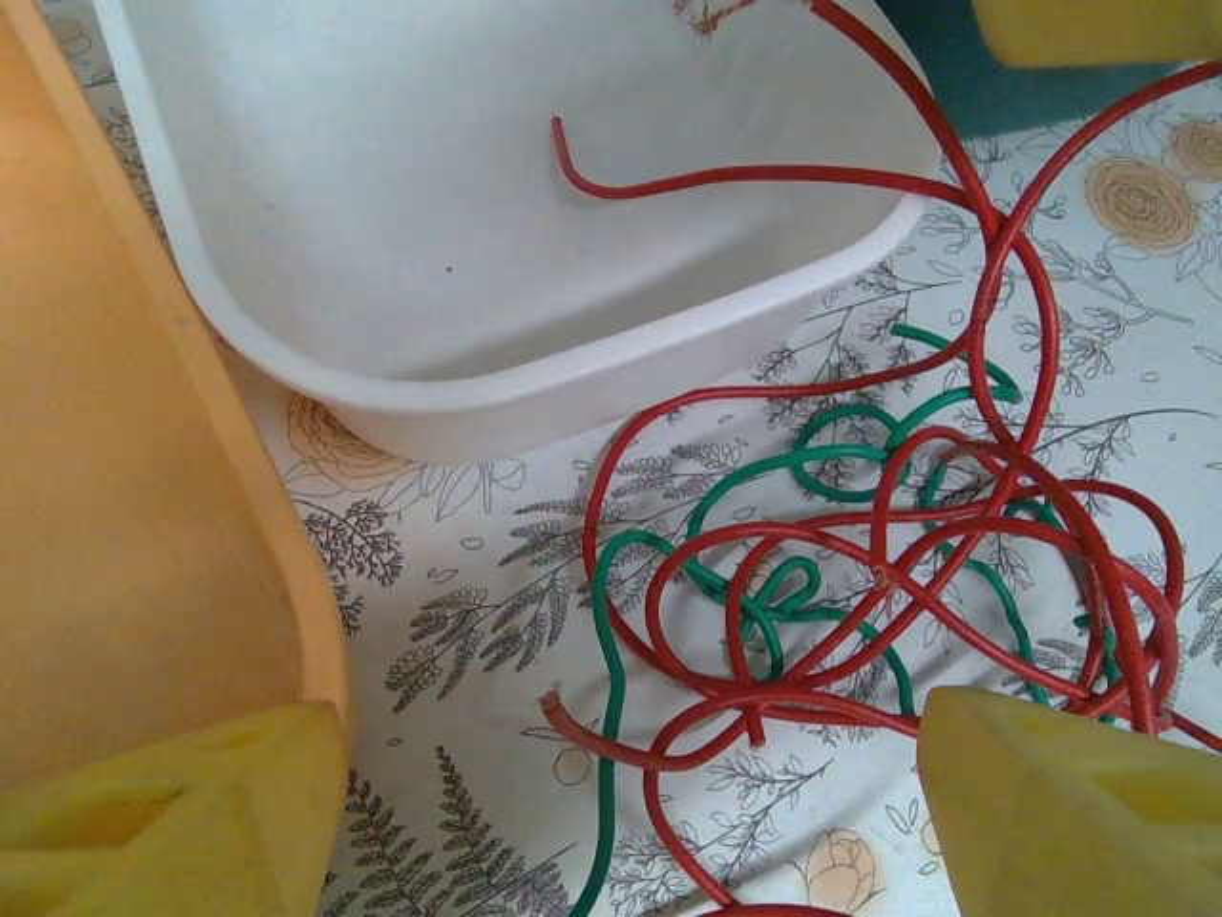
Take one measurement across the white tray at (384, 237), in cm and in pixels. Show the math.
Actual span ≈ 14.3 cm
Edge pixels: (168, 230), (907, 230)
Span in the image = 907 − 168 = 739 px
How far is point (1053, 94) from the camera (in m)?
0.228
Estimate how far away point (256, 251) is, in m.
0.186
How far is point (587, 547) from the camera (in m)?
0.181
